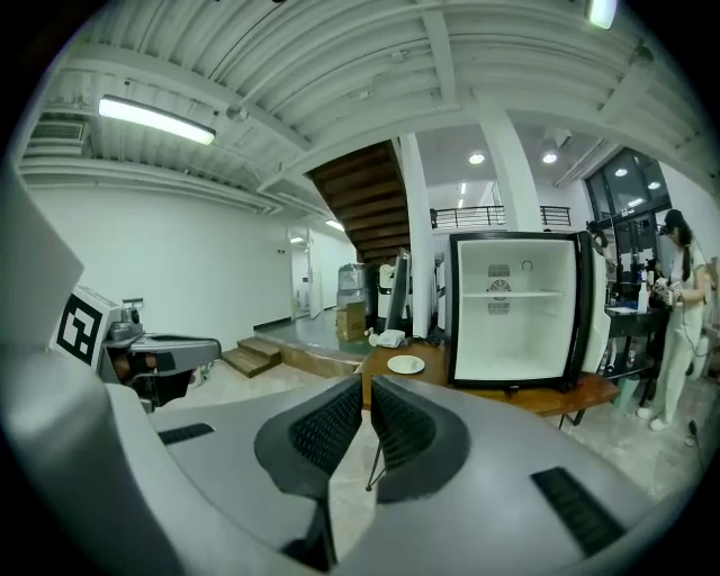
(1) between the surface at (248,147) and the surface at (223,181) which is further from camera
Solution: The surface at (223,181).
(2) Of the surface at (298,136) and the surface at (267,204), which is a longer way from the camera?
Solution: The surface at (267,204).
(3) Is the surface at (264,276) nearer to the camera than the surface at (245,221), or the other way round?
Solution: The surface at (245,221).
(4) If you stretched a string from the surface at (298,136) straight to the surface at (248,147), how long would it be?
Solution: Roughly 0.75 m.
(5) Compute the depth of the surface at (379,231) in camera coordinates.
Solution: Roughly 3.50 m.
